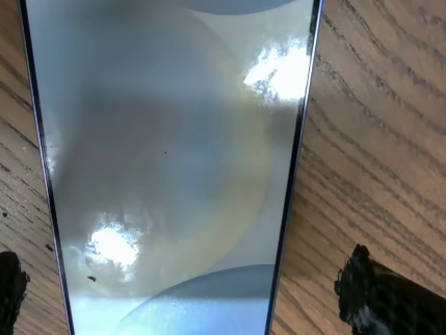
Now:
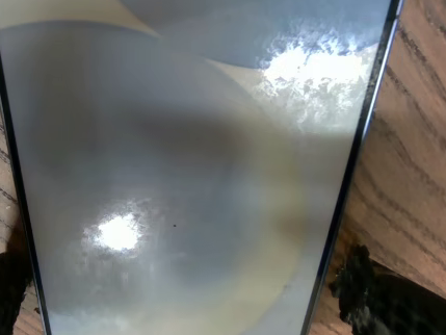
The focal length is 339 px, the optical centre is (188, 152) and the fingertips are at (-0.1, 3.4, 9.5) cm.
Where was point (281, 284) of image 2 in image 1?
[254, 208]
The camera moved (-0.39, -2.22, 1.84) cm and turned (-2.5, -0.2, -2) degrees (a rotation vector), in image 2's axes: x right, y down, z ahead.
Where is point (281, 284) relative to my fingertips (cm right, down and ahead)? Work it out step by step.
Match in image 1: (254, 208)
Lens distortion: small
Without the rotation = (254, 208) rotated by (2.5, 0.2, 2) degrees = (253, 195)
Disparity in y = 195 - 284 = -89 px
Pixels from centre = 195 - 152 = 43 px
Depth = (focal length × move down - pixels from centre × move ahead) / disparity = (339 × (-2.22) - 43 × 1.84) / (-89) = (-752.58 - 79.12) / (-89) = -831.7 / (-89) = 9.3 cm
Right of the camera = (x - centre x) × depth / focal length = (281 - 188) × 9.3 / 339 = 2.6 cm
Down from the camera = (y - centre y) × depth / focal length = (284 - 152) × 9.3 / 339 = 3.6 cm
From the fingertips = (right, down, depth) - fingertips = (2.6, 3.6, 9.3) - (-0.1, 3.4, 9.5) = (2.7, 0.2, -0.2) cm
Between the fingers? maybe
